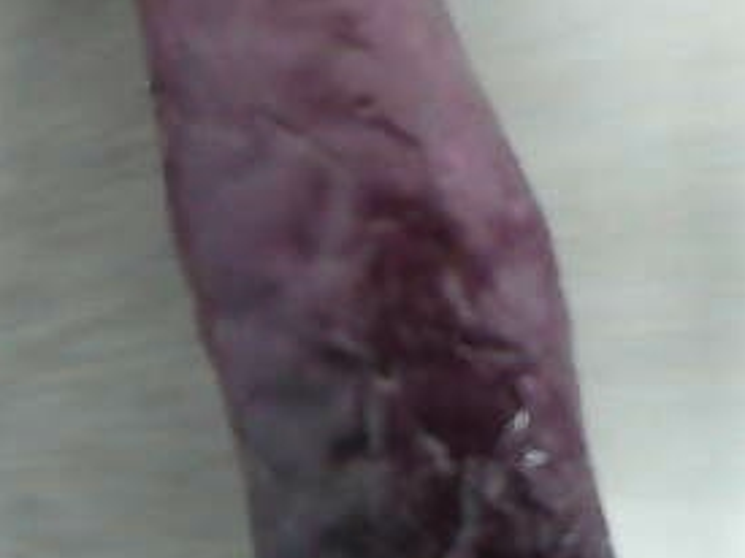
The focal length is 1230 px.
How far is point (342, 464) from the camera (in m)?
0.10
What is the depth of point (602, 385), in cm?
16.7
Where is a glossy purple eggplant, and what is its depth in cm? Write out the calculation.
Position in the image: (380, 415)
Edges: (228, 415), (570, 354)
Span in pixels = √((570 − 228)² + (415 − 354)²) = 347 px
Real span ≈ 2.9 cm
Depth = focal length × real span ÷ span in pixels = 1230 × 2.9 ÷ 347 = 10.3 cm
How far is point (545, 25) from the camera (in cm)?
16.2
